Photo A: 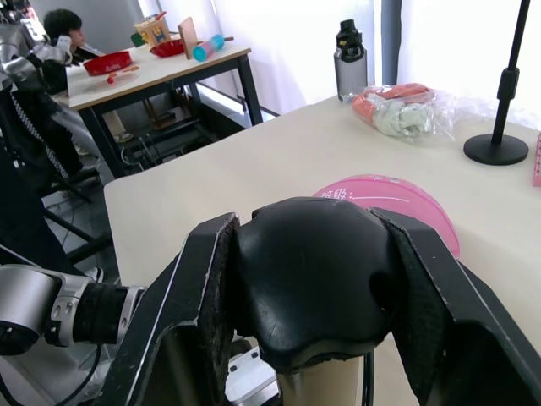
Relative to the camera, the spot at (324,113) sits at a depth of 87.9 cm.
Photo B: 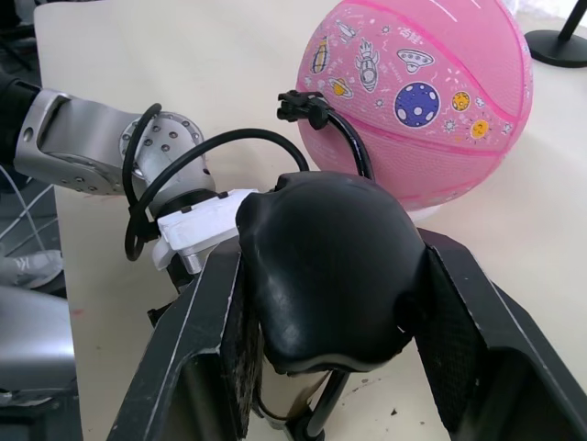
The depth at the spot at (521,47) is 22.6 cm.
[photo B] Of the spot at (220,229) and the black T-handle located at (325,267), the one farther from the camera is the spot at (220,229).
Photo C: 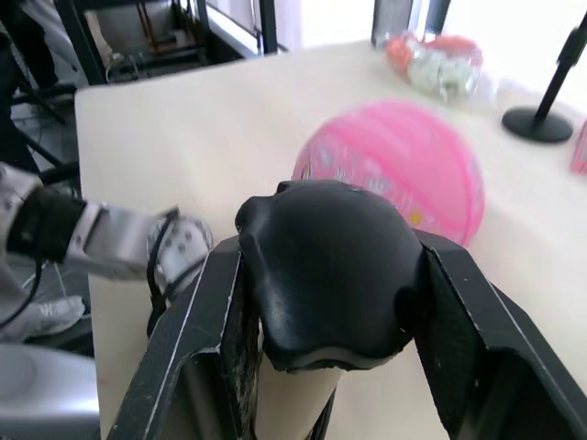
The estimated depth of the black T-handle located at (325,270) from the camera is 6.9 cm.
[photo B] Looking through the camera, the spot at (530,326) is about 6.1 cm away.
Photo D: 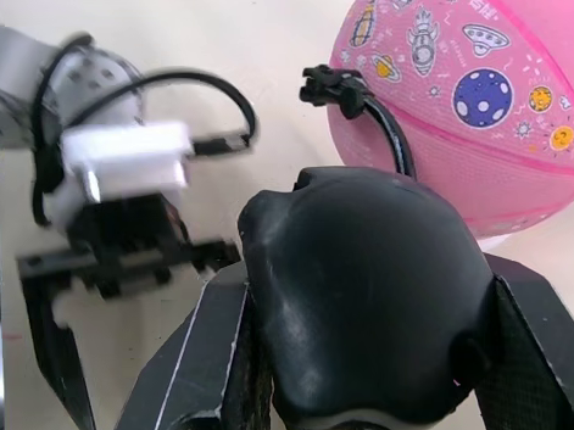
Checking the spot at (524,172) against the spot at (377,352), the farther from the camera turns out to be the spot at (524,172).
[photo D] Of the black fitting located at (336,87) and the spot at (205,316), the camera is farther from the black fitting located at (336,87).
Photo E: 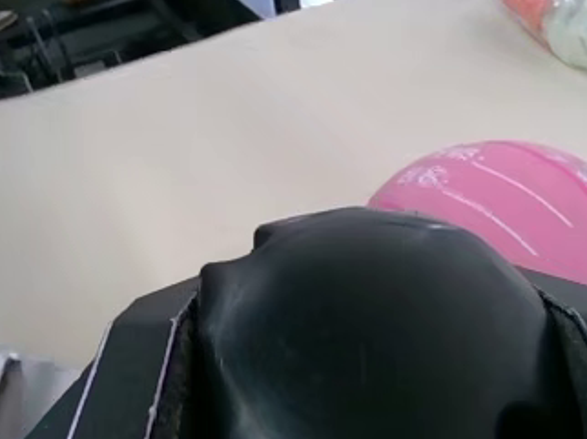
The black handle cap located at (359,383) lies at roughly 6.7 cm from the camera.
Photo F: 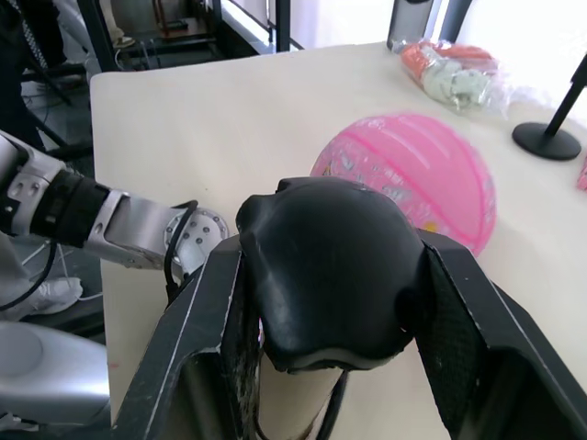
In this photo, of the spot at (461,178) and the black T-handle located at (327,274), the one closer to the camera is the black T-handle located at (327,274).
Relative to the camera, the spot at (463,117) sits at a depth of 63.1 cm.
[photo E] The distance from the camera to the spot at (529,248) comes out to 30.9 cm.
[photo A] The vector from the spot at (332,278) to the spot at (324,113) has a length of 85.8 cm.
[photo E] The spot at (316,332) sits 7.0 cm from the camera.
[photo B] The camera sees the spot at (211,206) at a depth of 21.0 cm.
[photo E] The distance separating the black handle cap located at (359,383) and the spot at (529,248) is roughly 26.0 cm.
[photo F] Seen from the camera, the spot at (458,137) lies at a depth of 30.2 cm.
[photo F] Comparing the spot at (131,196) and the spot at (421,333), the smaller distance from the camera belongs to the spot at (421,333).
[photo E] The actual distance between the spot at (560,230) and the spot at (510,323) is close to 25.6 cm.
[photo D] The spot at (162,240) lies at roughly 22.5 cm from the camera.
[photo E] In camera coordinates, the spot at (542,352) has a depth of 7.3 cm.
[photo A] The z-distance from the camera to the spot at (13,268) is 32.3 cm.
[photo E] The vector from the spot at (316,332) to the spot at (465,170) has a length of 28.8 cm.
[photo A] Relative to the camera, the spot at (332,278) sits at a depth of 6.8 cm.
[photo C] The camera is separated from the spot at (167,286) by 27.7 cm.
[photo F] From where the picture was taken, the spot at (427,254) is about 7.8 cm away.
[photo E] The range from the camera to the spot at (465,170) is 34.4 cm.
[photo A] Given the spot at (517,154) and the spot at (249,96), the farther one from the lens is the spot at (249,96).
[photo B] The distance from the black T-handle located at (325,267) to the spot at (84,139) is 23.2 cm.
